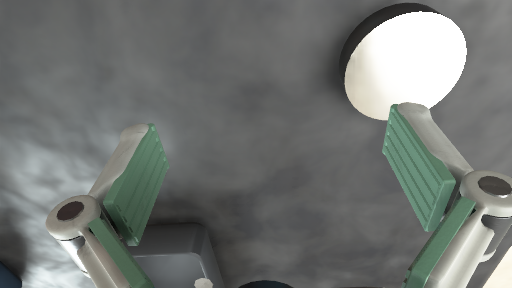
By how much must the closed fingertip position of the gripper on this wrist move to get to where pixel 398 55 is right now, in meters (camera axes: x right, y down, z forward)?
(0.060, -0.038, 0.010)

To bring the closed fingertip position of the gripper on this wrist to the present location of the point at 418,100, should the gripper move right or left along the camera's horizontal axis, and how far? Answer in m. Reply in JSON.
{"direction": "right", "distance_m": 0.077}

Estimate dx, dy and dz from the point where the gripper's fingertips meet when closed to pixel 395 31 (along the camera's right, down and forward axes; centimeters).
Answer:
(5.6, -4.7, 0.3)

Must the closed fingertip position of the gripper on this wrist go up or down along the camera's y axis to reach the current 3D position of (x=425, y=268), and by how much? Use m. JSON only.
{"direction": "down", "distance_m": 0.032}

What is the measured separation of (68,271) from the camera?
29.7cm

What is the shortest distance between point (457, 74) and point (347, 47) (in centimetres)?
5.5

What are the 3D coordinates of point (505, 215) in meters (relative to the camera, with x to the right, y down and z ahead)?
(0.065, 0.019, 0.082)

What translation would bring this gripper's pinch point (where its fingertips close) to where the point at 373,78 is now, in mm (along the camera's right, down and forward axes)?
(51, -29, 18)

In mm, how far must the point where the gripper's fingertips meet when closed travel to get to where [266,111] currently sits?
50

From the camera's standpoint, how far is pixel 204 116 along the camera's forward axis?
0.187m

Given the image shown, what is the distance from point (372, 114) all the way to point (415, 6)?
5.4 centimetres

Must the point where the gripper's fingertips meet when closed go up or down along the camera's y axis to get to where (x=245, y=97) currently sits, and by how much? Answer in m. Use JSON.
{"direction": "up", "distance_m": 0.023}

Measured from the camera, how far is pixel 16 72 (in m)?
0.170

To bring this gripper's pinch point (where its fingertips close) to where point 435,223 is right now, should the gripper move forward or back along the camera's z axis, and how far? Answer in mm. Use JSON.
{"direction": "back", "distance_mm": 34}

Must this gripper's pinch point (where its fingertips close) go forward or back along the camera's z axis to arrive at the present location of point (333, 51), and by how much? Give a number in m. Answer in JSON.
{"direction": "forward", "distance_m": 0.025}

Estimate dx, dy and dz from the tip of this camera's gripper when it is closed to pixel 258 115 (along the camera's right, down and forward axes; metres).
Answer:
(-0.005, -0.013, 0.050)

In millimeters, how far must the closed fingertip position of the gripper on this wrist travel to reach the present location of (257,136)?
59

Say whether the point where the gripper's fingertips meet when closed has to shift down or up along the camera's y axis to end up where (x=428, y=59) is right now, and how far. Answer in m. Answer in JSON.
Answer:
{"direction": "up", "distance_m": 0.036}

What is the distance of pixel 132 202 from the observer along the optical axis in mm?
109

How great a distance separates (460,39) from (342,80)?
0.176 ft
